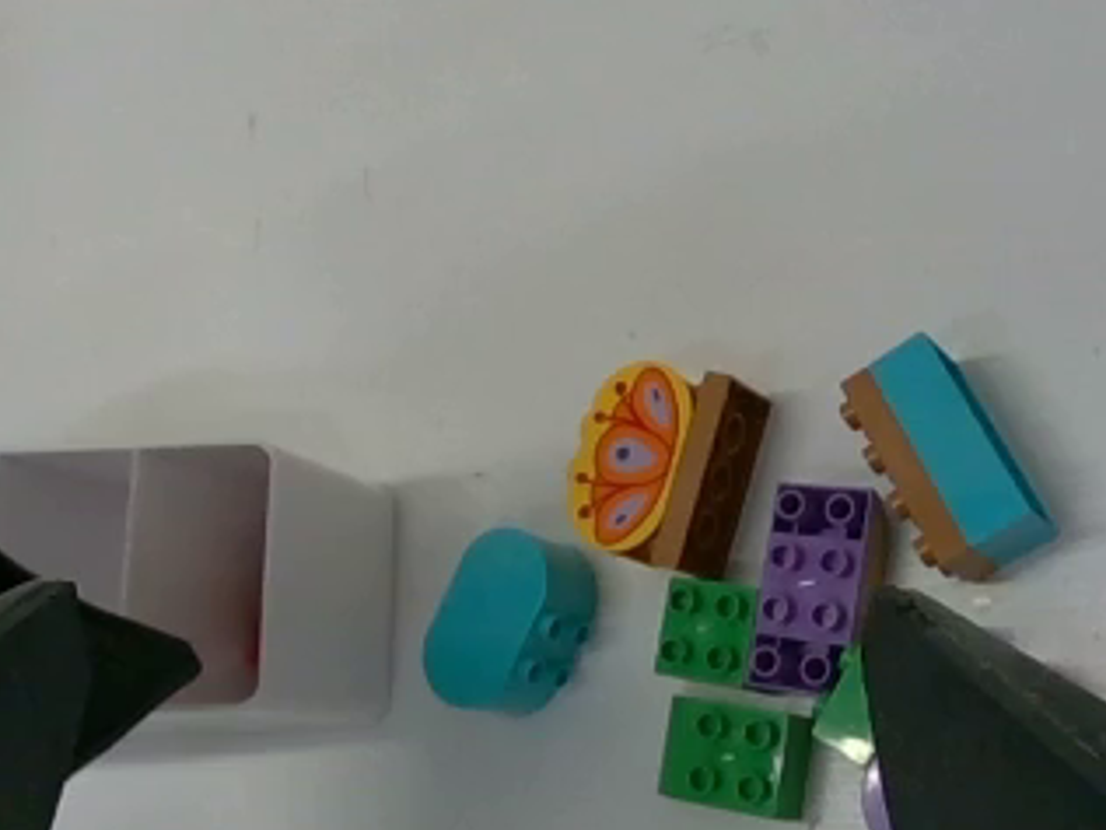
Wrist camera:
Quick one: is the green brick located at (x=736, y=758) under 0.7 inches wide? Answer: no
If you measured the green brick located at (x=736, y=758) with a tape, what would you get along its longest side, in inches? Just the number. Answer: 1.7
Along the viewing direction, how far away is the green brick located at (x=736, y=758), in inches? Just the number. Answer: 16.1
